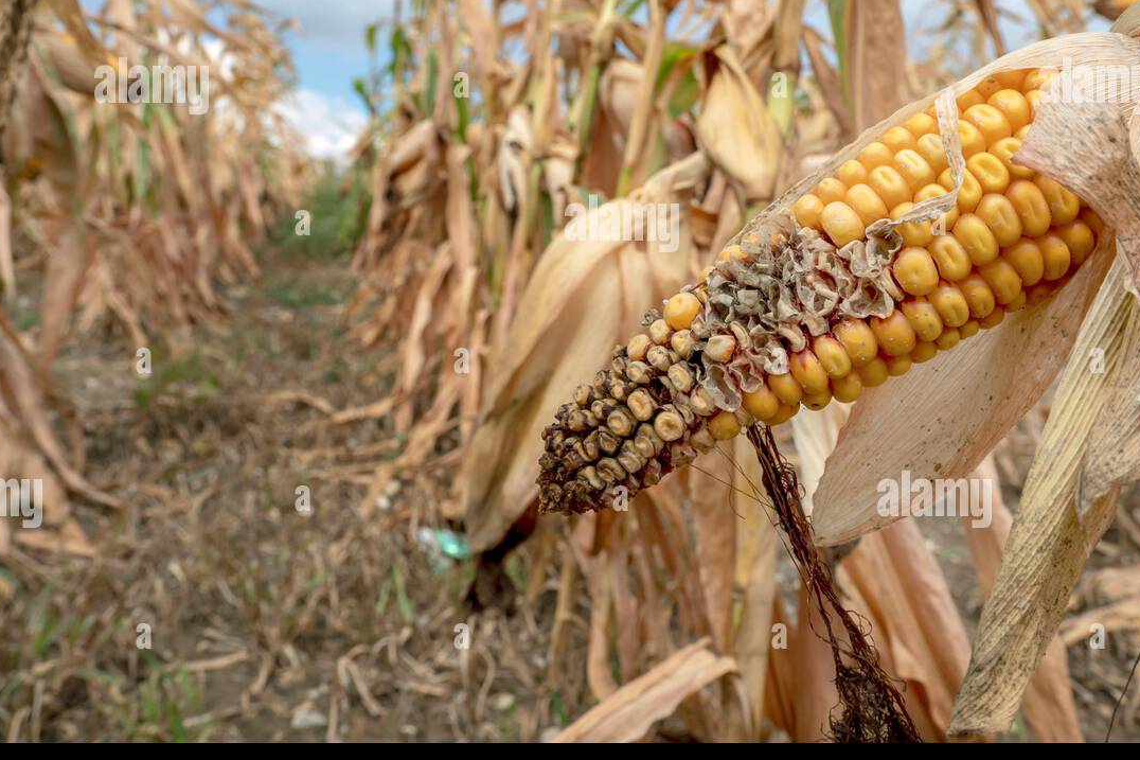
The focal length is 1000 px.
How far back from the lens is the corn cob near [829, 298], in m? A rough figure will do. 0.24
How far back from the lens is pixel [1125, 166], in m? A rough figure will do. 0.24
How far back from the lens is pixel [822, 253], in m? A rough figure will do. 0.25
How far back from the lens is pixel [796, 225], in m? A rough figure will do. 0.25
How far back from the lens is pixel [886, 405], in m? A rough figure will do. 0.30
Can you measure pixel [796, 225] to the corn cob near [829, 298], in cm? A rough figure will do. 2
